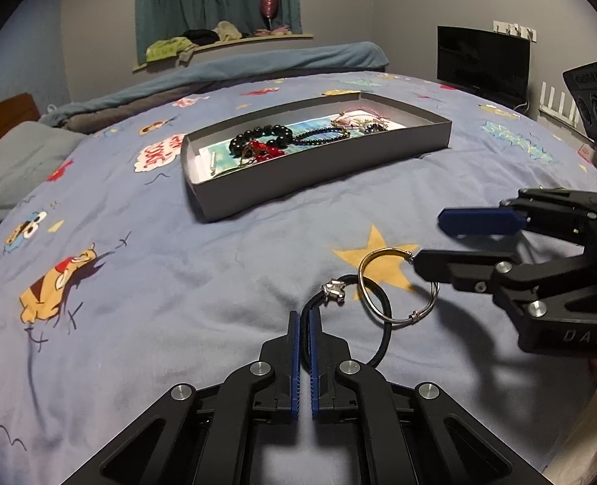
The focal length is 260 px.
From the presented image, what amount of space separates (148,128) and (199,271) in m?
0.633

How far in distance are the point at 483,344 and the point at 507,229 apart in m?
0.074

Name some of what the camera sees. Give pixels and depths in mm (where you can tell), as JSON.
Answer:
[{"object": "blue cartoon-print sheet", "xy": [182, 272], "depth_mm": 140}, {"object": "metal bangle", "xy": [382, 289]}, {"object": "grey tray", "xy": [388, 154], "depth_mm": 228}, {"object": "black cord bracelet", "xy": [388, 333]}, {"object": "blanket", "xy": [264, 61], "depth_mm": 983}, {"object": "monitor", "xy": [483, 61]}]

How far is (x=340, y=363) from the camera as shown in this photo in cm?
7.7

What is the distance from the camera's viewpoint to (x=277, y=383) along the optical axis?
73mm

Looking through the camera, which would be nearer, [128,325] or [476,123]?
[128,325]

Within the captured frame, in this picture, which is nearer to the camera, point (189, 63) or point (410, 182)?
point (410, 182)

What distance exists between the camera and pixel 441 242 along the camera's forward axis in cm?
14.6

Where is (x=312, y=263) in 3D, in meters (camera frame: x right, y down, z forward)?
(0.008, 0.012, 0.141)

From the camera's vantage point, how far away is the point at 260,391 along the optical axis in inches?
2.74

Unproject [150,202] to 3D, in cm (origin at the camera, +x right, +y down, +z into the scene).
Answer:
(-15.3, -4.3, 22.9)

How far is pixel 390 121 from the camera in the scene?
13.20 inches

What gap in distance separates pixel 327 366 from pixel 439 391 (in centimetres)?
3.8

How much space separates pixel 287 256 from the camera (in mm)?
146

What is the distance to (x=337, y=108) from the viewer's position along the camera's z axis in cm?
37.2

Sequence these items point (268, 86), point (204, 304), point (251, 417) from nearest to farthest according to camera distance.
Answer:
1. point (251, 417)
2. point (204, 304)
3. point (268, 86)

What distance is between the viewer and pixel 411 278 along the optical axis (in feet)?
0.430

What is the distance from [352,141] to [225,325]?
0.174 metres
